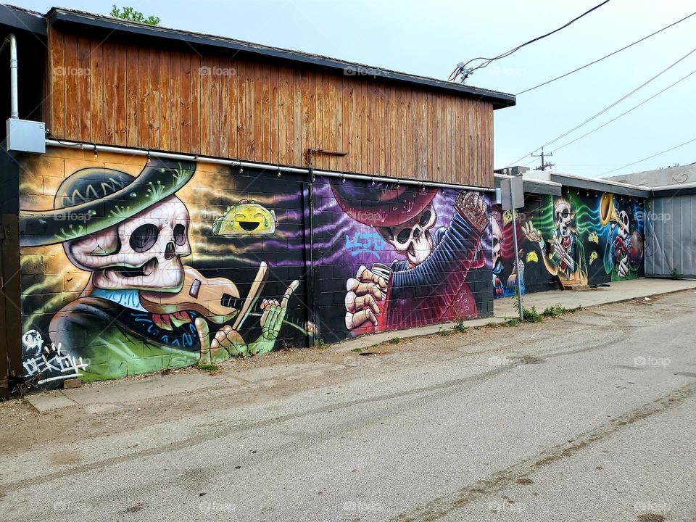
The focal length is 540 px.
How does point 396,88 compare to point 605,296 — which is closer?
point 396,88

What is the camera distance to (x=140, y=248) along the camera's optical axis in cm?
753

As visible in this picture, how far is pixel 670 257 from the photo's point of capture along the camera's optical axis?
72.6 feet

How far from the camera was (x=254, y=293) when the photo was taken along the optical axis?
8.68 m

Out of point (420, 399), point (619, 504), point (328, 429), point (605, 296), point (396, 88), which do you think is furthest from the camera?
point (605, 296)

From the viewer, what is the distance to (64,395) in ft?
21.7

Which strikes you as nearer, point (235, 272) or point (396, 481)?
point (396, 481)

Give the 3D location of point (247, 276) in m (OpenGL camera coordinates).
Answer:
(-1.60, -0.25, -8.60)

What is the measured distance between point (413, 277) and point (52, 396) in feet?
22.2

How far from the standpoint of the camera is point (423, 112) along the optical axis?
1105 cm

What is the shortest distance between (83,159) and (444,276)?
7.26 m

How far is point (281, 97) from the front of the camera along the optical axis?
29.7 feet

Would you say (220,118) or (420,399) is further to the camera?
(220,118)

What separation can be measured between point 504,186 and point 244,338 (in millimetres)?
6652

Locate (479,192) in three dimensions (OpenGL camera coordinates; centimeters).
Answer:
(297, 155, -1219)

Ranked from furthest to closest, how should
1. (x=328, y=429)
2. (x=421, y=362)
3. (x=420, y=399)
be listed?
(x=421, y=362), (x=420, y=399), (x=328, y=429)

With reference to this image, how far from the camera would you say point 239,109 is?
8.57 m

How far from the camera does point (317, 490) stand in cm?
387

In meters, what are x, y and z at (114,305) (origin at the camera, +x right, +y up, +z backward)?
(-3.16, -0.60, -7.30)

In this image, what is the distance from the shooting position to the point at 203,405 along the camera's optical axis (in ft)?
20.3

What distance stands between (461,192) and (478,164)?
0.89 m

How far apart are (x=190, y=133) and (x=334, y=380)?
421 centimetres

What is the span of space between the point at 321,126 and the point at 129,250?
13.1 feet
